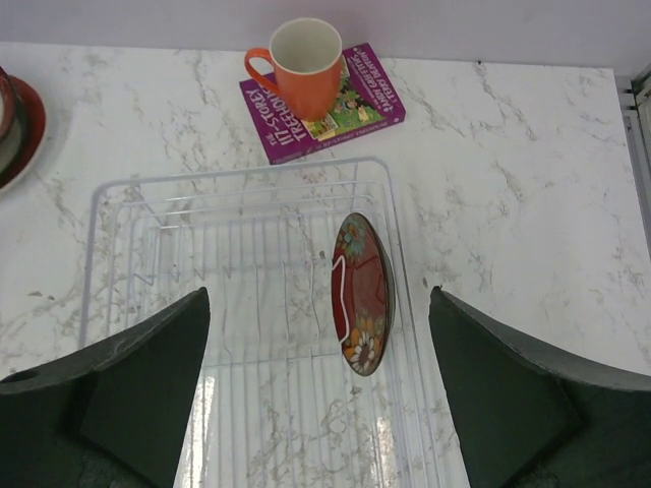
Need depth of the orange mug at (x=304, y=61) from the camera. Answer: 49.1 cm.
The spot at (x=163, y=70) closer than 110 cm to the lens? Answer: Yes.
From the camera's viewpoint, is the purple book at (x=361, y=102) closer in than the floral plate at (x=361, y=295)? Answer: No.
